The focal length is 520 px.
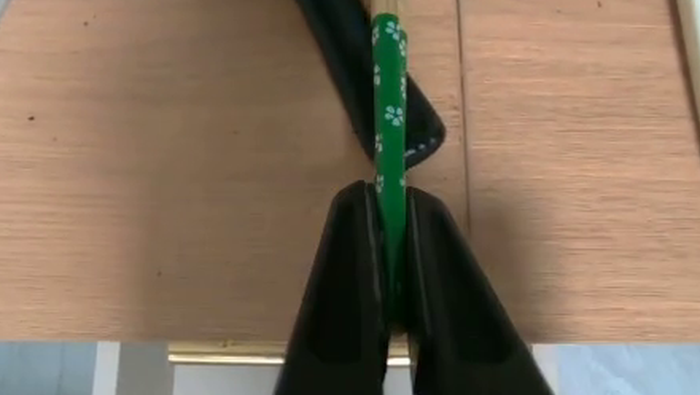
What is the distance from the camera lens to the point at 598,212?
16.0 centimetres

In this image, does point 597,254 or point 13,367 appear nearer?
point 597,254

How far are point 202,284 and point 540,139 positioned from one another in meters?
0.112

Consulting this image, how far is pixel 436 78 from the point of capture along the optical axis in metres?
0.162

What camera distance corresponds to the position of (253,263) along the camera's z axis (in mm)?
155

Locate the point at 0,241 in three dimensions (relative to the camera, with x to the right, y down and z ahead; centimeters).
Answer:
(-10.4, 1.3, 15.5)

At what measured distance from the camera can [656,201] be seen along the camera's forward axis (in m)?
0.162

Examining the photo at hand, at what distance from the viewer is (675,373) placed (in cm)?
87.0

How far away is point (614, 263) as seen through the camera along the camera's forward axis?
157 mm

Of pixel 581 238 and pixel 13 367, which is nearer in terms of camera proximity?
pixel 581 238

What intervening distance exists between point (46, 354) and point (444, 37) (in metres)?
0.951

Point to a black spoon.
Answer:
[326,11]

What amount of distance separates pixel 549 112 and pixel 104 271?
14.5 cm

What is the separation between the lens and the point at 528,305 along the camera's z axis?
15.3 cm

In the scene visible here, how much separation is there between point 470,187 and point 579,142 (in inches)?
1.53

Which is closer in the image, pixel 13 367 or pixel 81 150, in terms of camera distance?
pixel 81 150

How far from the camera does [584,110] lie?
16.7 centimetres

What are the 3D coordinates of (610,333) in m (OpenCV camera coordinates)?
(0.076, 0.040, 0.151)
